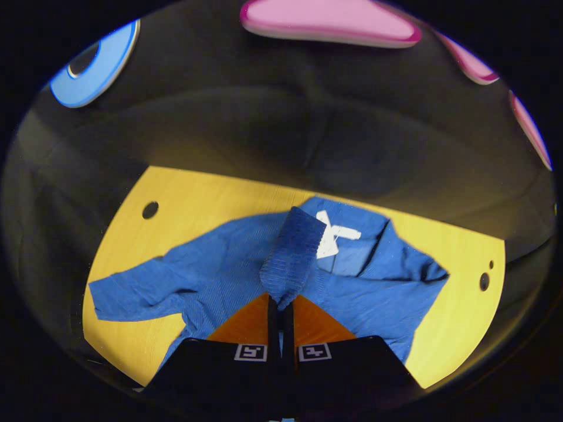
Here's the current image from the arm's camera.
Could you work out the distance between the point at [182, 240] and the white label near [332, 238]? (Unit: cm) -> Around 28.4 cm, point to point.
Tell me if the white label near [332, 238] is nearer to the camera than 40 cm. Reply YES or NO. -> YES
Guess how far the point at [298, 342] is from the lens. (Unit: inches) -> Estimated at 2.8 in.
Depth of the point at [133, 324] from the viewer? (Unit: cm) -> 23.3 cm, roughly.
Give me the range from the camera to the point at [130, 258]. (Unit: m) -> The depth is 0.313 m.
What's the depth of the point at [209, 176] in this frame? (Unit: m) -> That's 0.396 m.
